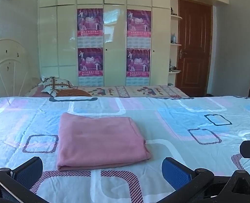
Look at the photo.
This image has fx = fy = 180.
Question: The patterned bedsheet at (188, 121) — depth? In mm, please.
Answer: I'd say 729 mm.

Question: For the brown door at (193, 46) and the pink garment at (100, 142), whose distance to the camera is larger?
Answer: Probably the brown door.

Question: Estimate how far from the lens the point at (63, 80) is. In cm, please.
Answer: The depth is 208.4 cm.

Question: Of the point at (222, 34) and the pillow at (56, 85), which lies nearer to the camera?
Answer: The pillow at (56, 85) is nearer.

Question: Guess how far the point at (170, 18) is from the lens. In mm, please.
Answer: It's about 2780 mm away.

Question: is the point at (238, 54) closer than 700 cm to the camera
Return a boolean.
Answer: True

